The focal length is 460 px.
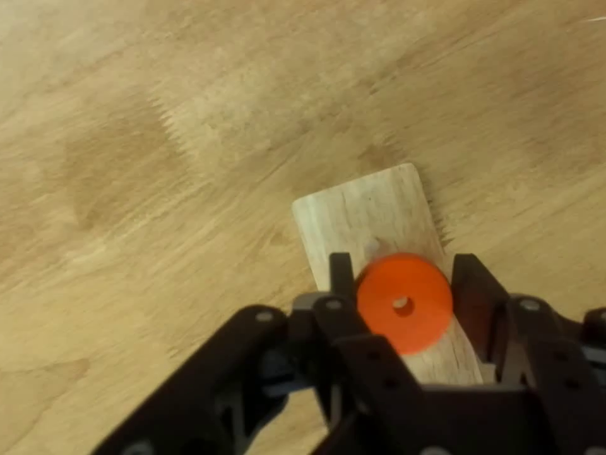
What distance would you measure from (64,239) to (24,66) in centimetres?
7.8

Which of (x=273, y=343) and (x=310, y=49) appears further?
(x=310, y=49)

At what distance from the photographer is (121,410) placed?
0.214m

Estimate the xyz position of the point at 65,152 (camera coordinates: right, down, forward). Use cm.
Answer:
(-10.6, -3.3, 21.1)

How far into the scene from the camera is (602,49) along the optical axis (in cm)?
19.2

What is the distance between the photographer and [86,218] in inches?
8.32

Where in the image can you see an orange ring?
(406,332)

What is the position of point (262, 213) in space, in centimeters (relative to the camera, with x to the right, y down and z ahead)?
(-1.8, -0.6, 20.6)

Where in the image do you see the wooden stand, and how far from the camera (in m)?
[363, 211], 0.176 m

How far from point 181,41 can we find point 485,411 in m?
0.187

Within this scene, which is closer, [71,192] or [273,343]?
[273,343]

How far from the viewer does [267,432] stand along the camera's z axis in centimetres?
21.0

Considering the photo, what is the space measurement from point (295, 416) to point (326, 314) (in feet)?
0.355

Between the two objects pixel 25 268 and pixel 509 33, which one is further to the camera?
pixel 25 268

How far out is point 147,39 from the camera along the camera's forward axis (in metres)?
0.206

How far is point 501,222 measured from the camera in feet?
0.651

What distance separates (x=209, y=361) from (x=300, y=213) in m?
0.090

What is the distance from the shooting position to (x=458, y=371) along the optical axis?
0.600ft

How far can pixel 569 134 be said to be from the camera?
0.638 ft
